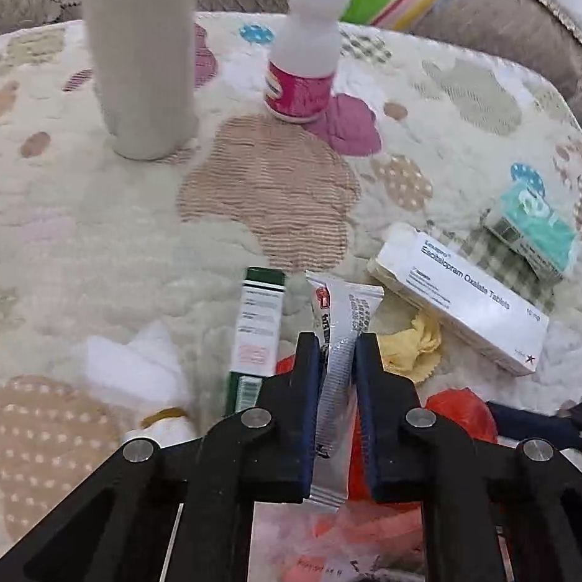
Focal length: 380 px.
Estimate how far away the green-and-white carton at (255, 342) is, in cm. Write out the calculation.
Physical size ≈ 2.1 cm
Endpoints: (234, 339), (278, 346)
Size in the image = √((278 - 234)² + (346 - 339)²) = 45 px
Distance = focal length · physical size / size in the image = 380 · 2.1 / 45 = 17.7 cm
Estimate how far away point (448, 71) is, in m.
0.360
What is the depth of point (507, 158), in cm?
31.6
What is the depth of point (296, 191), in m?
0.241
